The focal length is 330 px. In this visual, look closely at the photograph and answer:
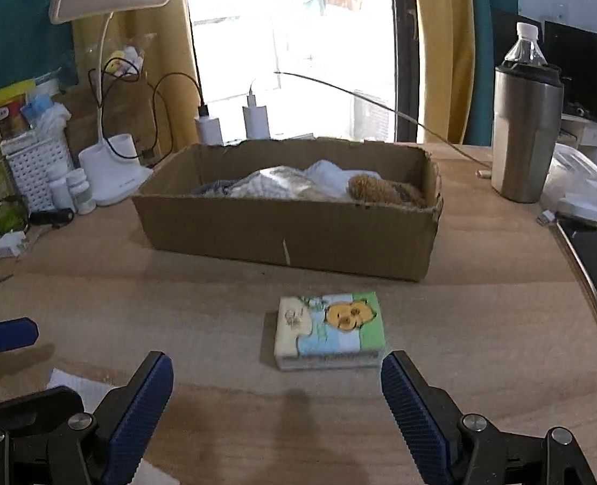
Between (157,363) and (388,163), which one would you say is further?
(388,163)

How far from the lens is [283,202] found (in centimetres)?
22.7

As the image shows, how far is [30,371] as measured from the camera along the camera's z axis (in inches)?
7.34

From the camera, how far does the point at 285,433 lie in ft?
0.523

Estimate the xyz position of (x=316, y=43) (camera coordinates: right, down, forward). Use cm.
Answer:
(10.7, -104.0, 150.8)

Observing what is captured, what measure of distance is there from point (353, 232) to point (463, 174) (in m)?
0.271

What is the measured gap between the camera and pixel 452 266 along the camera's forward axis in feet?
0.855

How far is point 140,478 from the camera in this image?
0.122m

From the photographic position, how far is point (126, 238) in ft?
1.111

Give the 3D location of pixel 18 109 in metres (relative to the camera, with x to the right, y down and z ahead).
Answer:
(-0.402, -0.207, 0.326)

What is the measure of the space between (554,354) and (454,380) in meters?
0.086

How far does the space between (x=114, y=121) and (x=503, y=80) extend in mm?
561

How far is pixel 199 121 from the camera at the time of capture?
0.414 metres

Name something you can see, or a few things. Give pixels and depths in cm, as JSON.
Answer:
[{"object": "white basket", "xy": [34, 171], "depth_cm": 37.2}, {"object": "white desk lamp", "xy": [110, 166], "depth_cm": 42.9}, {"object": "steel tumbler", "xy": [527, 134], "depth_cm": 29.1}, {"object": "open cardboard box", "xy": [287, 231], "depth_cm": 24.7}]

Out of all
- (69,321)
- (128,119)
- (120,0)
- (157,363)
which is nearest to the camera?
(157,363)

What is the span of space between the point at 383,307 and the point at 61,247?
370 mm

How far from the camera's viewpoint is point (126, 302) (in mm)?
253

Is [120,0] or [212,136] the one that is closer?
[120,0]
